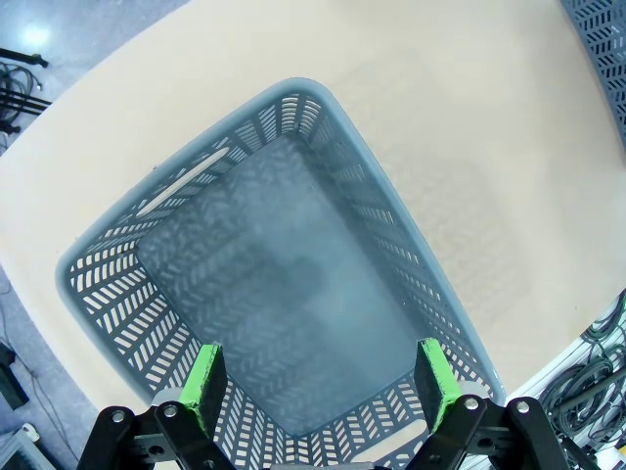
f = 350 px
Prompt: depth of point (188, 239)
[A] 12 cm
[B] 16 cm
[C] 23 cm
[D] 32 cm
Response: [D] 32 cm

Prompt: Estimate how far from the lens point (489, 117) is.
[A] 21 cm
[B] 33 cm
[C] 51 cm
Response: [B] 33 cm

Prompt: Does point (255, 182) or point (131, 198) sit farther from the camera?
[A] point (131, 198)
[B] point (255, 182)
Response: [B] point (255, 182)

Prompt: Give me the range from the camera to point (440, 69).
[A] 32 cm
[B] 17 cm
[C] 61 cm
[D] 116 cm
Response: [A] 32 cm

Prompt: Is point (343, 309) in excess of 20 cm from the lens?
[A] No
[B] Yes
Response: [B] Yes

Prompt: How far does the camera sit from point (554, 207)?
[A] 121 cm
[B] 35 cm
[C] 65 cm
Response: [B] 35 cm

